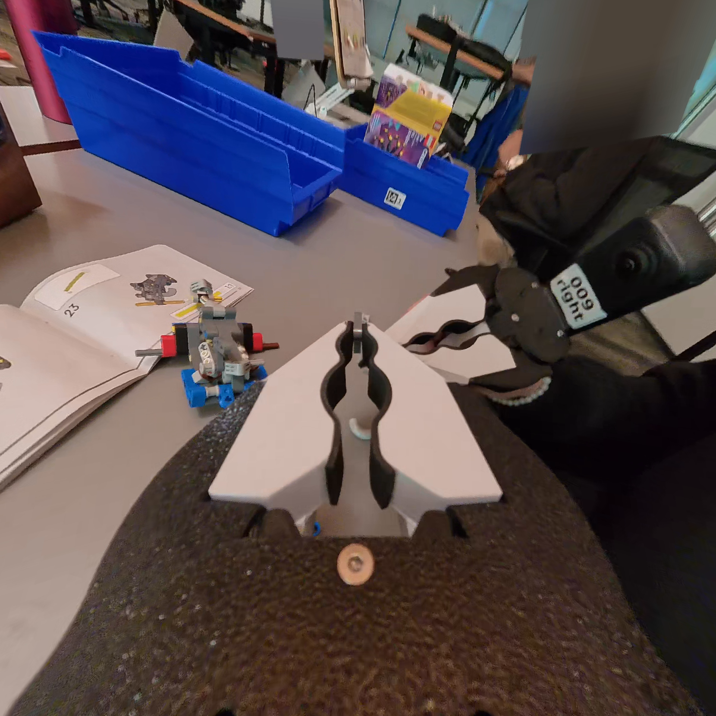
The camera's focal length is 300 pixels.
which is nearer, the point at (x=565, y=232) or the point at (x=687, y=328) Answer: The point at (x=565, y=232)
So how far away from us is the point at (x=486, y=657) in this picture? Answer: Approx. 0.041 meters
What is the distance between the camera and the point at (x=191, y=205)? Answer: Approx. 0.377 meters
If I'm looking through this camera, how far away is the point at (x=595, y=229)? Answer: Approx. 0.947 meters
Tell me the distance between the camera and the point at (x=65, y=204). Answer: Approx. 0.303 meters
